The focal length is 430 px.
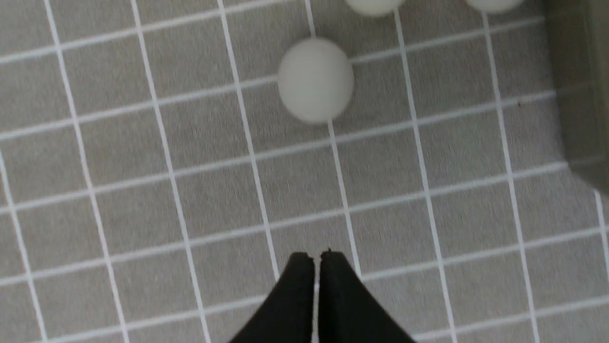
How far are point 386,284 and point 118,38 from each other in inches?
8.08

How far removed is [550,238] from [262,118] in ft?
0.58

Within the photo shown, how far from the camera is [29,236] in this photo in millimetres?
248

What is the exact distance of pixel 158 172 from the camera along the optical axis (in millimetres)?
246

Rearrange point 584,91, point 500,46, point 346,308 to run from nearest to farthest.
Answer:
point 346,308
point 584,91
point 500,46

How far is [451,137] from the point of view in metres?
0.24

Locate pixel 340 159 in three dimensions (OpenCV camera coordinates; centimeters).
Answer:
(2.0, -1.0, 24.4)

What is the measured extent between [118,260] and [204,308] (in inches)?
2.23

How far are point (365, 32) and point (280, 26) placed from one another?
0.154ft

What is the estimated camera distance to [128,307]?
250 millimetres

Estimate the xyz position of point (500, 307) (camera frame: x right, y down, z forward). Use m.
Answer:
(0.112, 0.075, 0.249)

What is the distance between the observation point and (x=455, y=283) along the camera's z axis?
0.814 feet

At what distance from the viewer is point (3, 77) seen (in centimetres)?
24.2

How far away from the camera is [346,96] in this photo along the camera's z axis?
0.24 m

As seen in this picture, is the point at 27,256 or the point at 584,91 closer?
the point at 584,91

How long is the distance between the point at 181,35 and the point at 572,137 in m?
0.22

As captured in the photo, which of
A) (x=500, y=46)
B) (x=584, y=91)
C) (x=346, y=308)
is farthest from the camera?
(x=500, y=46)

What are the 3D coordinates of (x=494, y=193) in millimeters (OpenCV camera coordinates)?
(107, 9, 245)

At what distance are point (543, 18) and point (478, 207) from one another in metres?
0.11

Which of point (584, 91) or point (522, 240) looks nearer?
point (584, 91)

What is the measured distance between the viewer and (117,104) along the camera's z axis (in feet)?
0.80

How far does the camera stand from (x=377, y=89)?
0.792 feet
